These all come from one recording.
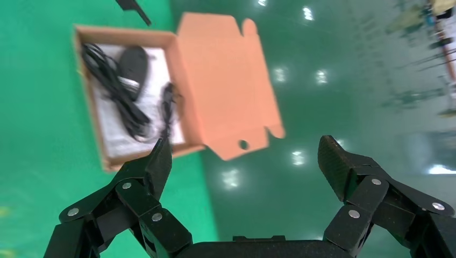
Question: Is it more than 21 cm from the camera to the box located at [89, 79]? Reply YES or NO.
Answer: YES

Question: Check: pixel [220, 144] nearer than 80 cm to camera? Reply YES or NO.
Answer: YES

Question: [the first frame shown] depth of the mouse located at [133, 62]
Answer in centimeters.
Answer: 46.5

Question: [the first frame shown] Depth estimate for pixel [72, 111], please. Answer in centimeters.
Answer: 39.0

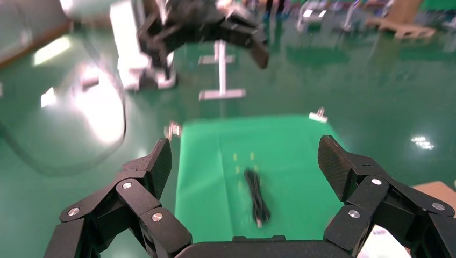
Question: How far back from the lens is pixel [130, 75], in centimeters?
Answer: 135.6

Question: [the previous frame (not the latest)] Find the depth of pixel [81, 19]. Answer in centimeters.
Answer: 42.6

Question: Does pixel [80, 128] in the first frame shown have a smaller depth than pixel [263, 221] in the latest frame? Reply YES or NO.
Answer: YES

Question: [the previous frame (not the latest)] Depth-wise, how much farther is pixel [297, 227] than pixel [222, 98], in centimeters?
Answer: 12.4

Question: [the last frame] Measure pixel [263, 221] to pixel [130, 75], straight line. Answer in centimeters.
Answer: 116.2

